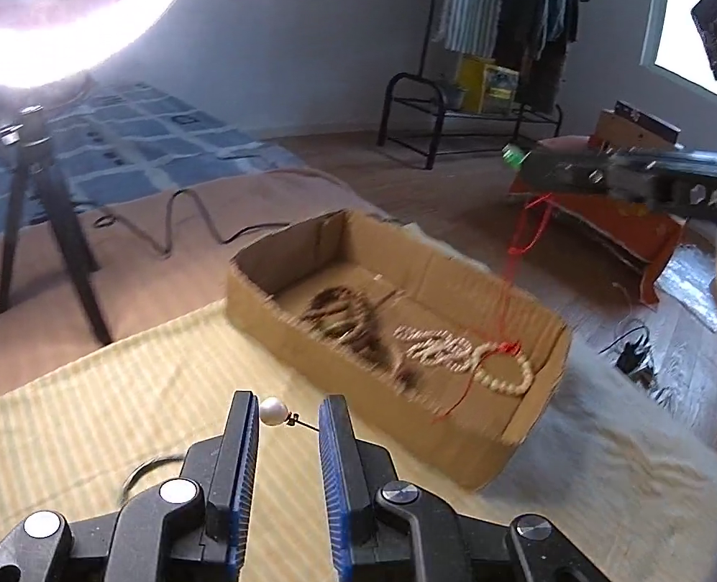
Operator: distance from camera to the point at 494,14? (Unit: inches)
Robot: Estimated at 74 inches.
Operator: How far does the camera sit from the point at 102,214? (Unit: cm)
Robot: The depth is 50 centimeters.
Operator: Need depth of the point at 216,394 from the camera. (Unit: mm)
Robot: Its depth is about 309 millimeters.
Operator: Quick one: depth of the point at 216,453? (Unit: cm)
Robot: About 9 centimeters from the camera.
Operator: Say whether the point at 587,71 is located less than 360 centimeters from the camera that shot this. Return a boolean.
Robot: true
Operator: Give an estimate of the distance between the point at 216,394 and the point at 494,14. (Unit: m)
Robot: Somewhere around 2.33 meters.
